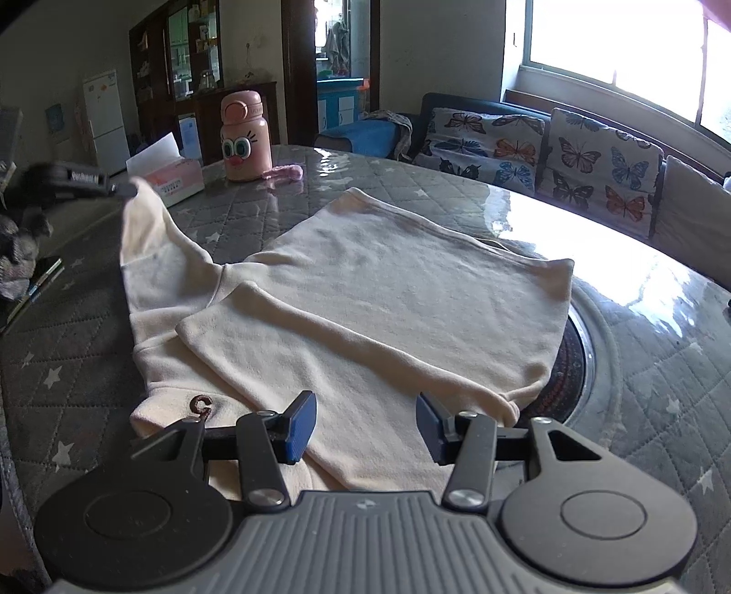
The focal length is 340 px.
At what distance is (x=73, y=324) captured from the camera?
254 millimetres

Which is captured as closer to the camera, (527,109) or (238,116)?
(238,116)

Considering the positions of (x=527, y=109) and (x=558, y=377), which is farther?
(x=527, y=109)

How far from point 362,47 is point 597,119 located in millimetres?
3070

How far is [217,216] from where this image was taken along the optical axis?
0.41 meters

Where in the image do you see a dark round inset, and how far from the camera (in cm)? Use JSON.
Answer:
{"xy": [569, 360], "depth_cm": 23.4}

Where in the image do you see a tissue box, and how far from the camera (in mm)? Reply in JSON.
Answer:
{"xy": [171, 181], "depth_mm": 433}

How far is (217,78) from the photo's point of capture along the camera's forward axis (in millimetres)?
2396

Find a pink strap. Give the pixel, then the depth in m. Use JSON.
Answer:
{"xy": [286, 172], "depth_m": 0.490}

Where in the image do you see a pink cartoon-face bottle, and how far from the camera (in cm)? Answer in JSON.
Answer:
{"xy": [244, 136], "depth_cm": 45.8}

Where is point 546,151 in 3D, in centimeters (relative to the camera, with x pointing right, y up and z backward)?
(88.4, 80.7, -135.0)

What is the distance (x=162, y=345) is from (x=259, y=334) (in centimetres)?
7.7

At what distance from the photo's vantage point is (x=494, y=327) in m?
0.26

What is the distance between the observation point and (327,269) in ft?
1.03

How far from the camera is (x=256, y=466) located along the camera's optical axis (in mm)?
66

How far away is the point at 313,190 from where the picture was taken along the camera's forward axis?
1.529 feet

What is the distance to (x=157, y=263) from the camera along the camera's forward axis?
1.022 ft

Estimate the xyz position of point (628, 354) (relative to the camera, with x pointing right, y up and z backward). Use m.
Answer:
(0.231, -0.033, -0.231)

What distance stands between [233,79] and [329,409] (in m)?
3.28

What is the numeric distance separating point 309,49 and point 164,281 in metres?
2.75

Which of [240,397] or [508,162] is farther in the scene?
[508,162]
